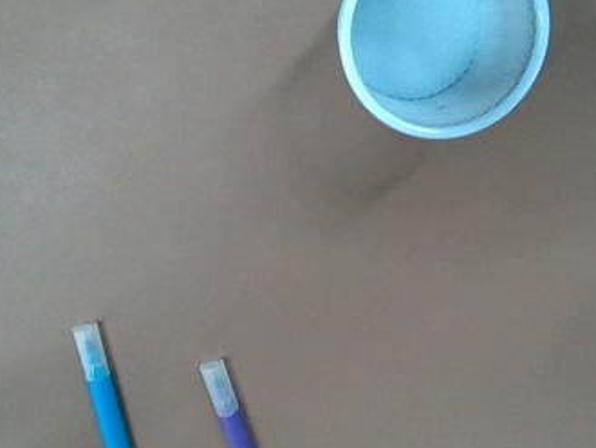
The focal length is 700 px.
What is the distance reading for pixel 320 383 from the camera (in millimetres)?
455

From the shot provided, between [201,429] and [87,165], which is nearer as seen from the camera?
[87,165]

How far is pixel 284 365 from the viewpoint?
0.452 meters

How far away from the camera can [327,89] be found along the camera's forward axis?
0.402 m

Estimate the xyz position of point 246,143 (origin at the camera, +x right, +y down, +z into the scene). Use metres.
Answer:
(-0.030, -0.047, 0.411)

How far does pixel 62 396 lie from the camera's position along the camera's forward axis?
45.8 centimetres

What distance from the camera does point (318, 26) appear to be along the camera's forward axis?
392mm

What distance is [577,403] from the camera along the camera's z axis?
45.9 cm

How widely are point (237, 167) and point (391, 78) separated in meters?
0.102

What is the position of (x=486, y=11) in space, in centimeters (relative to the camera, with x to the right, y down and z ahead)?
(10.2, -11.4, 37.8)

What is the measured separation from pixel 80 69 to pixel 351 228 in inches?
7.15

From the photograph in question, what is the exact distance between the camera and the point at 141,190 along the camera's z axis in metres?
0.419

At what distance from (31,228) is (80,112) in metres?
0.078

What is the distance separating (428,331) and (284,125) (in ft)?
0.524

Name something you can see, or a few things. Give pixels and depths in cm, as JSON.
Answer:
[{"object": "blue cup", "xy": [445, 28], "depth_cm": 38.8}, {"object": "blue marker", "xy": [109, 416], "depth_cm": 45.0}, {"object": "purple marker", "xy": [237, 443], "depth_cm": 45.6}]

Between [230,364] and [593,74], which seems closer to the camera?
[593,74]

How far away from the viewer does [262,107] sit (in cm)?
40.5
